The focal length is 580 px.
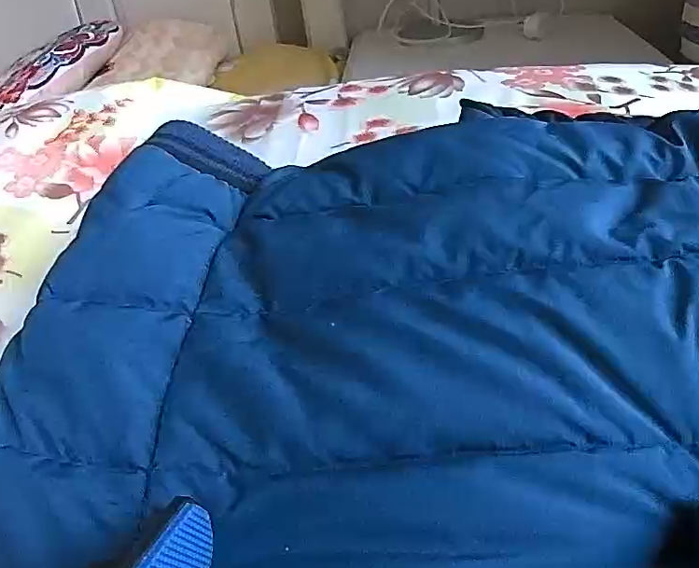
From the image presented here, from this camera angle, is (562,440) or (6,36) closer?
(562,440)

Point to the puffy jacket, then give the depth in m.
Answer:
(544, 324), 0.126 m

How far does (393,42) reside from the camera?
2.990 ft

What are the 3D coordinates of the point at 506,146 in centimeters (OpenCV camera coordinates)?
(4.9, -4.5, 17.7)

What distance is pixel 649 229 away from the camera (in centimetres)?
13.7

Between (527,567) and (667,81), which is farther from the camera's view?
(667,81)

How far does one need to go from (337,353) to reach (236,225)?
0.075 m

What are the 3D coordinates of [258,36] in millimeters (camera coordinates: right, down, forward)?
(-182, -455, 990)

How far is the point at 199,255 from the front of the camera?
0.174 m

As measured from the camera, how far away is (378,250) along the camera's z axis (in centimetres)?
15.4

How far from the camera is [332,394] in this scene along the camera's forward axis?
12.6 cm

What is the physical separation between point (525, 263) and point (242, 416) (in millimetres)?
78

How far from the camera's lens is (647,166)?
15.8cm

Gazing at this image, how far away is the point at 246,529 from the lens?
0.112m

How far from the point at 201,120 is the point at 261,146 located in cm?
8.2

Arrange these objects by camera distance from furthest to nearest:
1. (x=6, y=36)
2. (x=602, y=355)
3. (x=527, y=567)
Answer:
1. (x=6, y=36)
2. (x=602, y=355)
3. (x=527, y=567)

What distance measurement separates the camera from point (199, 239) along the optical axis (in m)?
0.179

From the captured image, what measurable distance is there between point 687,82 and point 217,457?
1.239ft
